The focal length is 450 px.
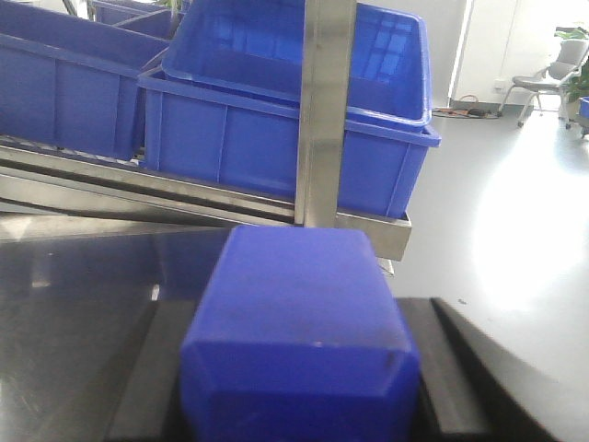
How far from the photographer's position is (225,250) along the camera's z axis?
11.0 cm

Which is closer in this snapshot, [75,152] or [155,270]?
[155,270]

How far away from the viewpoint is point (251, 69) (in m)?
0.95

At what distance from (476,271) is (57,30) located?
1.88 meters

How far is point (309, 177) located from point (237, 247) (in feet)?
1.90

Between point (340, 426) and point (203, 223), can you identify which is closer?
point (340, 426)

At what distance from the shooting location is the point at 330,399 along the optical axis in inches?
2.94

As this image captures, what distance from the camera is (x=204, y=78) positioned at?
70.8 centimetres

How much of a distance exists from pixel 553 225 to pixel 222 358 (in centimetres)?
288.1

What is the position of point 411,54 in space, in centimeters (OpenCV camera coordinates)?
(25.2, -31.9, 97.4)

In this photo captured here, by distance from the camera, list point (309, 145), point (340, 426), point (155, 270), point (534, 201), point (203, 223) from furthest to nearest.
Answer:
point (534, 201), point (203, 223), point (309, 145), point (155, 270), point (340, 426)

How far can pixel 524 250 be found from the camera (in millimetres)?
2301

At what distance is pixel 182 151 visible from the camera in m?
0.72

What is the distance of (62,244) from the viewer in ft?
2.07

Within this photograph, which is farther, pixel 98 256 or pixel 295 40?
pixel 295 40

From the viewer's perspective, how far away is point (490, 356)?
8.4 centimetres

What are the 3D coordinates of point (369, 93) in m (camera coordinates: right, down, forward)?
(0.172, -0.252, 1.033)

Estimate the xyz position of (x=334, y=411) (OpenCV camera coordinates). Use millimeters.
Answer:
(7, 34, 75)

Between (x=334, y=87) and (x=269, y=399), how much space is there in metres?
0.59

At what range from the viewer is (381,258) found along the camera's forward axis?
762 millimetres

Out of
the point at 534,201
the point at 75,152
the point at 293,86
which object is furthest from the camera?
the point at 534,201

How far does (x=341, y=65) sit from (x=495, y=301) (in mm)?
1602

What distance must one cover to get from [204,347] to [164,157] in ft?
2.27
